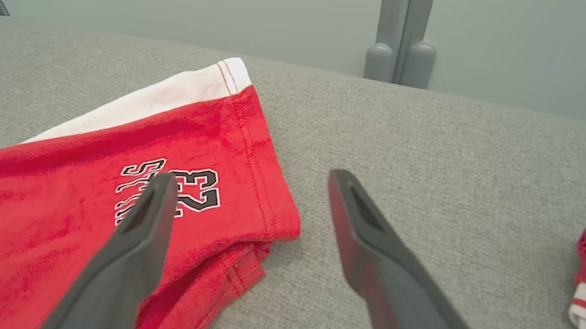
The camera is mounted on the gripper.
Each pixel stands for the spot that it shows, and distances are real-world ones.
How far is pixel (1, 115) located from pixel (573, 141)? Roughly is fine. 42 centimeters
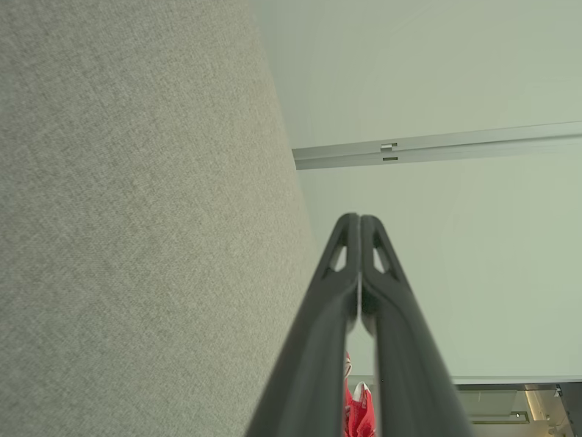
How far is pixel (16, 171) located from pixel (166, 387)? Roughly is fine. 12 centimeters
